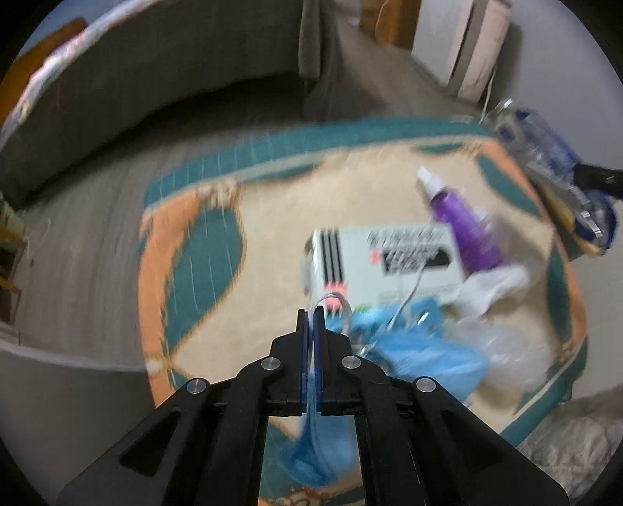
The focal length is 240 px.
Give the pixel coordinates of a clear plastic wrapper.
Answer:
[505, 350]

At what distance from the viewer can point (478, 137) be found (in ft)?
0.876

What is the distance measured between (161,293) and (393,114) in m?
0.800

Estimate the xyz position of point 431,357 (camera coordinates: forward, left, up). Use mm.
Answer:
(129, -76, -64)

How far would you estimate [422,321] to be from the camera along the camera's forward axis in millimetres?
164

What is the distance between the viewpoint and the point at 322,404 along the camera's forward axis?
0.064 meters

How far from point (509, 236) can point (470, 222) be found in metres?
0.087

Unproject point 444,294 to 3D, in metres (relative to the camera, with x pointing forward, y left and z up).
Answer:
(0.174, -0.109, -0.031)

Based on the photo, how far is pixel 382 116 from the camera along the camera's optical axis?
0.647 m

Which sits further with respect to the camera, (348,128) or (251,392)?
(348,128)

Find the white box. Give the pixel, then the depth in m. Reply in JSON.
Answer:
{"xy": [389, 265], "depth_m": 0.183}

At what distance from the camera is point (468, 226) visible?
183mm

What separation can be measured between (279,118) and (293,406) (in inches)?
29.37

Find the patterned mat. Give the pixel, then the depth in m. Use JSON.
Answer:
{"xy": [187, 265], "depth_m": 0.201}

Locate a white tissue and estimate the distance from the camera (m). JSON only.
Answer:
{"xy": [494, 284], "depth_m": 0.162}

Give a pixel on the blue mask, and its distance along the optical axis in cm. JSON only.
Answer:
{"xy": [408, 350], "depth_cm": 13.8}

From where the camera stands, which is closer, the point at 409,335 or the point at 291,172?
the point at 409,335

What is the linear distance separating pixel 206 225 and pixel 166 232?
0.046 meters

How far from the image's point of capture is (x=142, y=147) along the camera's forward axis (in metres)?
0.625

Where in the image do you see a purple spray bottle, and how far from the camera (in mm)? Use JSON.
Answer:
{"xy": [467, 225], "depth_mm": 184}

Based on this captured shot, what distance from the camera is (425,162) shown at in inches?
9.70

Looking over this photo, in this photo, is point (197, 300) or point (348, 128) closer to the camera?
point (197, 300)

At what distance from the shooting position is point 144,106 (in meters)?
0.507
